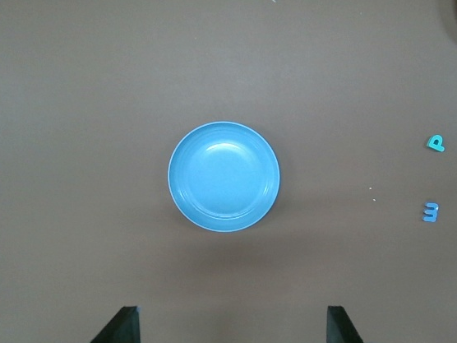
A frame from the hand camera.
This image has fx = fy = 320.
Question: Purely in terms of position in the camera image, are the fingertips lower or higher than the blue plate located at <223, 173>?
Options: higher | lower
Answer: lower

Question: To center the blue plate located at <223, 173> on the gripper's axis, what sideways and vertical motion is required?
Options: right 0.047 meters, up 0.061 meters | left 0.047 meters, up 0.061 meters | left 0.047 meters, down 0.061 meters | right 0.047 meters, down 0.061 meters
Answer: left 0.047 meters, up 0.061 meters

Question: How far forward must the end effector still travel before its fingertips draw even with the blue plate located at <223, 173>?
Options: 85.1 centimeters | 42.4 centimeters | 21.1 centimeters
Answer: 42.4 centimeters

